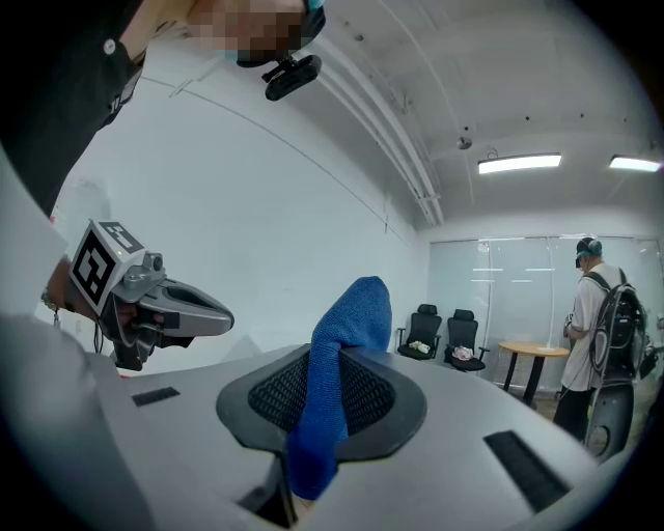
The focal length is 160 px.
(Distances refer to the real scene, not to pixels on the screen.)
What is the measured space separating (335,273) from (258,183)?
2.983ft

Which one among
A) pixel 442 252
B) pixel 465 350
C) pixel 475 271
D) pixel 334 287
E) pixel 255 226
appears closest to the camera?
pixel 255 226

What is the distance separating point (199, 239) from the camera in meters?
0.672

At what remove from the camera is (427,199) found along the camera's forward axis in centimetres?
195.5

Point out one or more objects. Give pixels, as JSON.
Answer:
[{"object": "cloth", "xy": [334, 372]}]

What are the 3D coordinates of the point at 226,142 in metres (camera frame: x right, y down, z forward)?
(-0.646, -0.768, 0.706)

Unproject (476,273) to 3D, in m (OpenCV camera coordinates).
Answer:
(2.332, 0.099, 1.992)

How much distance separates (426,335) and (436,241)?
66.57 inches

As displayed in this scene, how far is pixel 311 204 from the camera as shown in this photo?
3.848ft

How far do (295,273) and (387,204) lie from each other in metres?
1.668

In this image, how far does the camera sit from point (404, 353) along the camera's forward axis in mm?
1944

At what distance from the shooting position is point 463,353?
161.7 centimetres

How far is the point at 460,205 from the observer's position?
2336 mm

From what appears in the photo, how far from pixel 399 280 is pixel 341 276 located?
129.0cm

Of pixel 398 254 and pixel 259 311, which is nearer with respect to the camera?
pixel 259 311

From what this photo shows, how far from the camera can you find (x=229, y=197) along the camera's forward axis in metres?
0.768

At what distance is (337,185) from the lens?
1370mm

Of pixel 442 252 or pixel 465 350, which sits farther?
pixel 442 252
